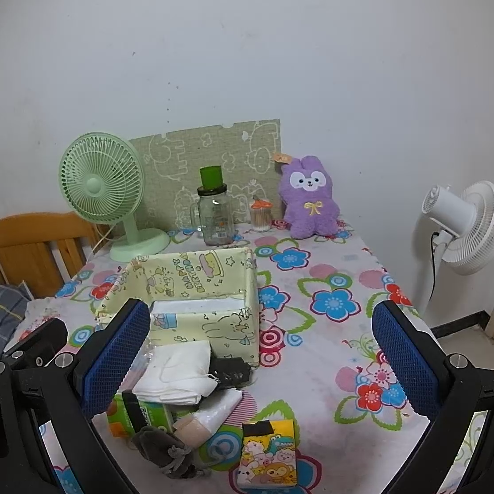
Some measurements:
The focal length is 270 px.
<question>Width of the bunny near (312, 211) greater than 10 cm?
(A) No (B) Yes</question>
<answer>(B)</answer>
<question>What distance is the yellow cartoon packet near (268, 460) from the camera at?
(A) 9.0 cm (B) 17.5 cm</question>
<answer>(B)</answer>
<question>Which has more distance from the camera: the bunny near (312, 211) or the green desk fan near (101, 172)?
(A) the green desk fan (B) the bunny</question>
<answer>(B)</answer>
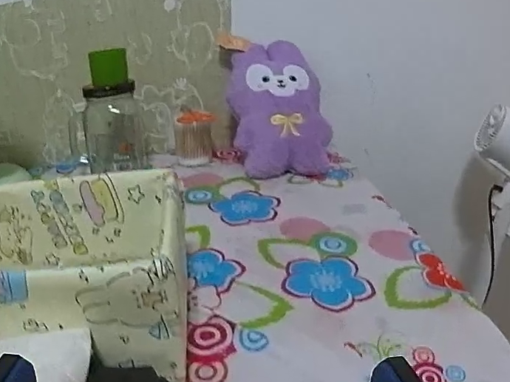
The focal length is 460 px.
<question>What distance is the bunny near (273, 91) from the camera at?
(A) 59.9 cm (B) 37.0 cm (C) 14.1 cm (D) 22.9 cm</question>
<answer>(A)</answer>
